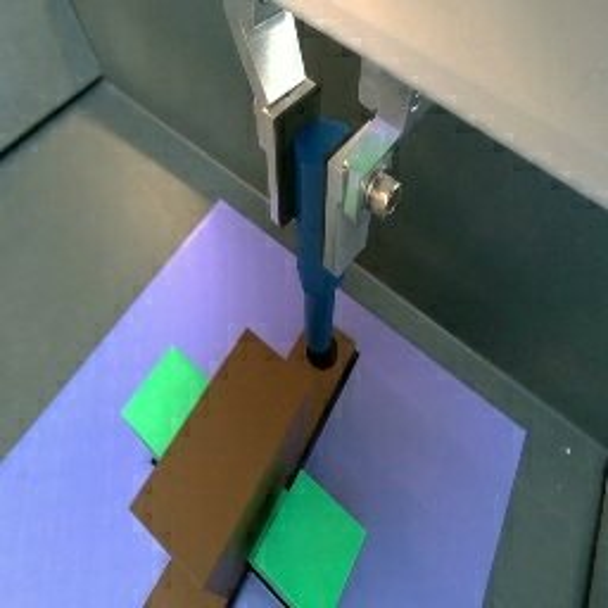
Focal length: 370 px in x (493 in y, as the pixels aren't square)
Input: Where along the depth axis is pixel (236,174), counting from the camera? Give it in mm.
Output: About 356 mm.
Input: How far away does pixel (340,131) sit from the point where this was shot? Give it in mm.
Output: That's 133 mm.
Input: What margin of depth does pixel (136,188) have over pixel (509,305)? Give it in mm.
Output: 80 mm more distance.
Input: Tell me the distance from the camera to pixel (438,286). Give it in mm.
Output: It's 291 mm away.
